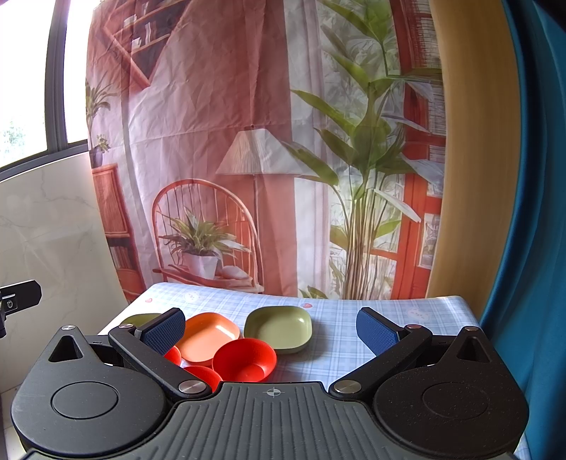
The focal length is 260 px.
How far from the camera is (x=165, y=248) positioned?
0.92 m

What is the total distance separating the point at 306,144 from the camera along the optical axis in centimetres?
62.2

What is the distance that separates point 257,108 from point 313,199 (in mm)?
281

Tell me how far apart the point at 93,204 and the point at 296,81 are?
105.4 cm

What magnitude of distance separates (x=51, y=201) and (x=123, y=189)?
17.45 inches

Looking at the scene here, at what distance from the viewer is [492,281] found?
59.6 cm

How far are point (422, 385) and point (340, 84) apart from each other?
65.6 centimetres

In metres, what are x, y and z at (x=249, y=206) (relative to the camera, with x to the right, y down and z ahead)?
(-0.060, -0.116, 0.740)

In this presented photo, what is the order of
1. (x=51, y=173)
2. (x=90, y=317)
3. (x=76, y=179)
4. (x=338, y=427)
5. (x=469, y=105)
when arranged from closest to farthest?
(x=338, y=427) < (x=469, y=105) < (x=51, y=173) < (x=76, y=179) < (x=90, y=317)

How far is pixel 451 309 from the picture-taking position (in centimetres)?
56.6

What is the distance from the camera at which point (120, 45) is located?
2.074 feet

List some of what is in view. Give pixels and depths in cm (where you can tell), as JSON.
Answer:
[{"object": "orange plate", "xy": [209, 334], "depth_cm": 58.4}, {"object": "checked tablecloth", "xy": [353, 318]}]

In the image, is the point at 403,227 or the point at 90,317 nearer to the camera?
the point at 403,227

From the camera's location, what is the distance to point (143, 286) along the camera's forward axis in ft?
3.42

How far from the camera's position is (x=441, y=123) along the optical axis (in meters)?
0.48

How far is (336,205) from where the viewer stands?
2.183 ft

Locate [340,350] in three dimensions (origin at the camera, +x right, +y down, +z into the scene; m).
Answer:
(0.145, 0.216, 0.510)

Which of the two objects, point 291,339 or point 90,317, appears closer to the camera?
point 291,339
